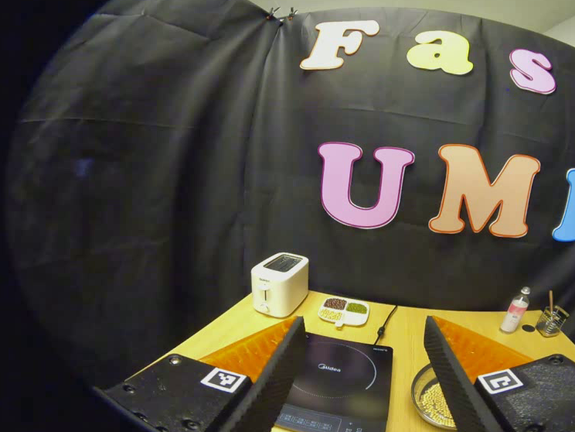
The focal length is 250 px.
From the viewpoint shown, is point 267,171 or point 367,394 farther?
point 267,171

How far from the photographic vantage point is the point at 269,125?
2.780 ft

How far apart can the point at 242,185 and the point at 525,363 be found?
0.90 meters

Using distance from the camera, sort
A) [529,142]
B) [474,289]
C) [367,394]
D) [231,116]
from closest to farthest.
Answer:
[367,394]
[529,142]
[474,289]
[231,116]

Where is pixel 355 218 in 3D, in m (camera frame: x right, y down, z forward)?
(0.214, 0.010, 0.755)

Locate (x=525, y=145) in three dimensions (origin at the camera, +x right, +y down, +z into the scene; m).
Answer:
(0.690, -0.253, 0.454)

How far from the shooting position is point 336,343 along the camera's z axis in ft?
1.68

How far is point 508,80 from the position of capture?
1.425 ft

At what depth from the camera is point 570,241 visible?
409 millimetres

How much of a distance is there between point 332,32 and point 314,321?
118.6 centimetres

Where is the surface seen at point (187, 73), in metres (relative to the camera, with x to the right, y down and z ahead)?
(-0.381, -0.504, 0.647)

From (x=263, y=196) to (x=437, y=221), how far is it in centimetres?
58.9

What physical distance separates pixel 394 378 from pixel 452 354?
0.51 m

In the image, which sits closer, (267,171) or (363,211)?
(363,211)

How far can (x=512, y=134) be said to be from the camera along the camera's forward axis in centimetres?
47.0

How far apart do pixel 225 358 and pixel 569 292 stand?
3.778 ft

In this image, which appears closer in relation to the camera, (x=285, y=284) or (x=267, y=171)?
(x=285, y=284)

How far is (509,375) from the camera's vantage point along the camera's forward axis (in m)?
0.04

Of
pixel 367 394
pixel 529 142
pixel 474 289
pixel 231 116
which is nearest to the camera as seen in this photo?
pixel 367 394

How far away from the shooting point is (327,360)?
454mm

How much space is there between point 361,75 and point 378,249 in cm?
67.0

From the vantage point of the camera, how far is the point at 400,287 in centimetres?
72.4

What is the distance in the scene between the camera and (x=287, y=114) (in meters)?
0.82
